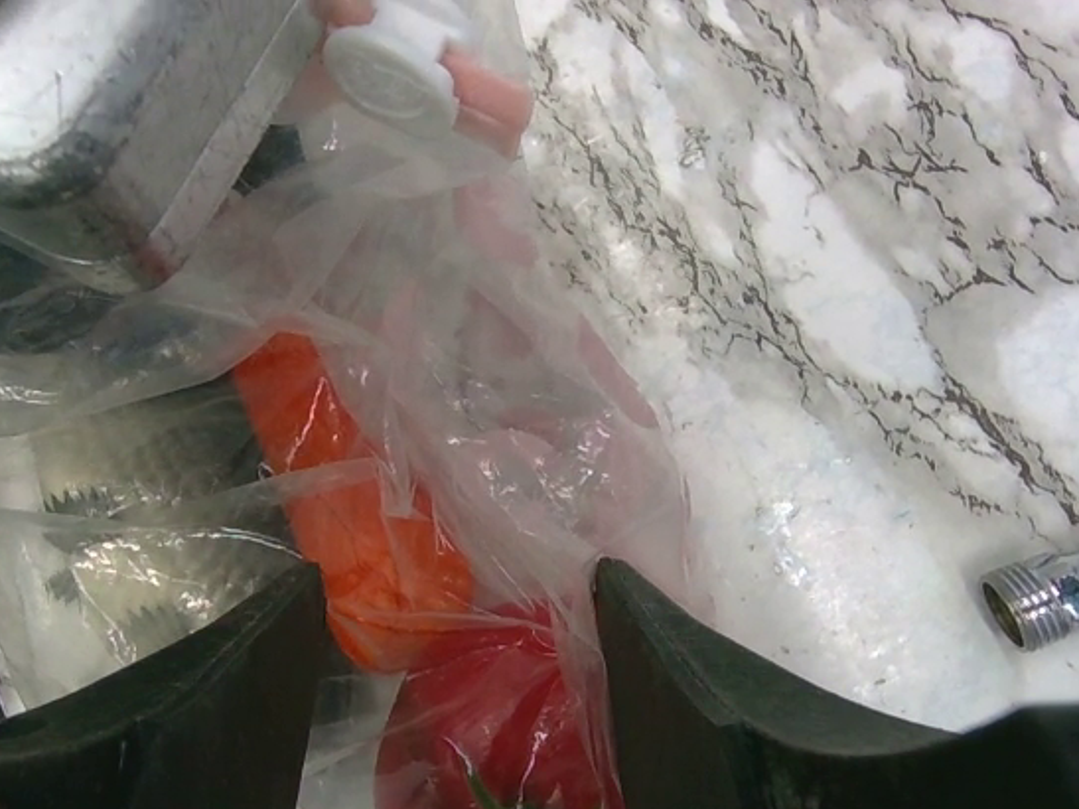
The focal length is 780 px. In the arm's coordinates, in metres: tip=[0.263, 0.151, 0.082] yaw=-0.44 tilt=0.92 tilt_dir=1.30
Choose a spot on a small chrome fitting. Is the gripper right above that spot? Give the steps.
Small chrome fitting: pixel (1042, 598)
Where the gripper would land: (473, 571)
Gap right in the picture ≈ 0.123 m
Gap up in the picture ≈ -0.010 m
Picture right, in the arm's axes = (cos(yaw), sin(yaw)) = (cos(-0.44), sin(-0.44)) = (0.905, -0.426)
Picture up, in the arm's axes = (-sin(yaw), cos(yaw)) = (0.426, 0.905)
Move = gap right · picture right + gap up · picture up = 0.123 · (0.905, -0.426) + (-0.010) · (0.426, 0.905) = (0.107, -0.061) m
Target = tip + move = (0.263, 0.151) + (0.107, -0.061) = (0.370, 0.090) m
Distance to move = √(0.107² + (-0.061)²) = 0.123 m
Lined up (within 0.02 m)? 0.123 ≥ 0.02, so no
